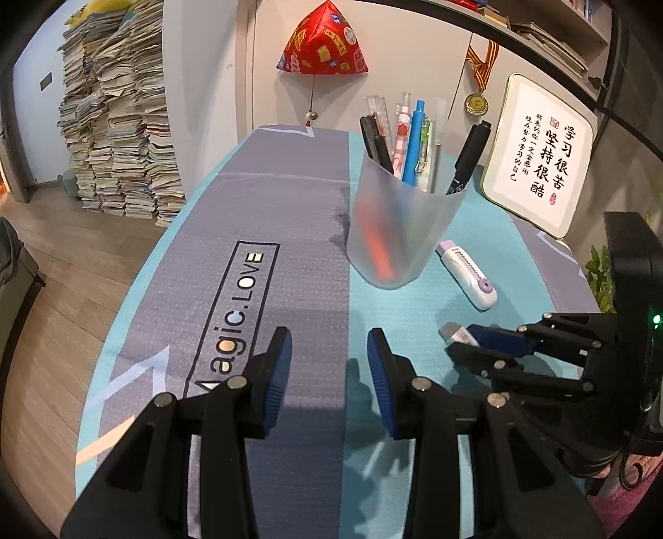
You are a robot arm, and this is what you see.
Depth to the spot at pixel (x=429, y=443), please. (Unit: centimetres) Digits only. 5.1
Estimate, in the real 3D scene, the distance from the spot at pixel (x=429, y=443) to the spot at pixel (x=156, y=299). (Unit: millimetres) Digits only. 203
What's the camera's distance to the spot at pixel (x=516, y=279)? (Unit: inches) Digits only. 9.2
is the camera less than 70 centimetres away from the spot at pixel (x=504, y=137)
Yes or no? yes
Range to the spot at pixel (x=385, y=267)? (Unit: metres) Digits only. 0.188
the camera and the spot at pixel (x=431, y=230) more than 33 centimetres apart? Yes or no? no
